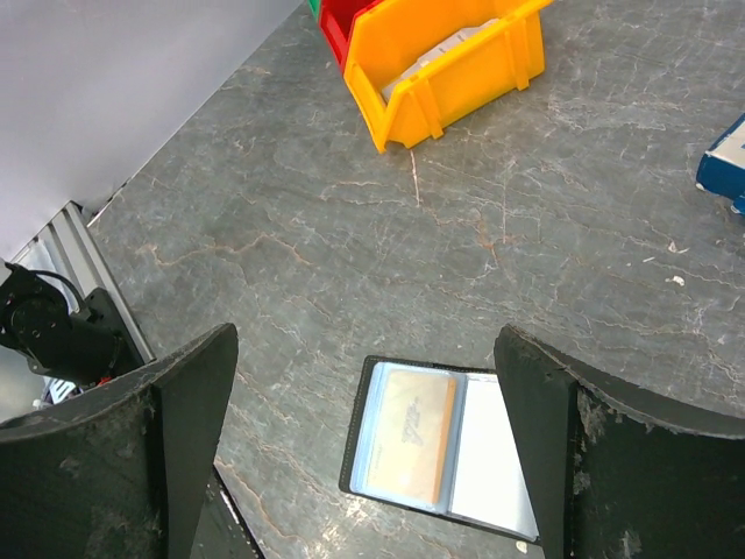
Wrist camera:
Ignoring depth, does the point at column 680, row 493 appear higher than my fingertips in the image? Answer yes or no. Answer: No
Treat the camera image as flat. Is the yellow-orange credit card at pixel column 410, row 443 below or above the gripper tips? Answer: Below
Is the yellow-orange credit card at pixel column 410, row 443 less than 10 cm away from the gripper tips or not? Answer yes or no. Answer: No
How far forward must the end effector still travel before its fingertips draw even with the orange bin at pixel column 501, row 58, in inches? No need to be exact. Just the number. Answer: 12
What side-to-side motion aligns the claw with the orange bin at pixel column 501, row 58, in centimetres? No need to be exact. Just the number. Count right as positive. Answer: 12
